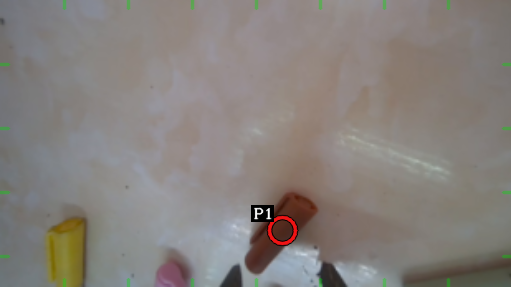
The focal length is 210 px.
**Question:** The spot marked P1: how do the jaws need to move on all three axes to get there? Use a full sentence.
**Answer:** The displacement from the fingertips to the spot marked P1 in the end-effector frame is 0.1 centimeters right, 1.9 centimeters up and 0.6 centimeters forward.

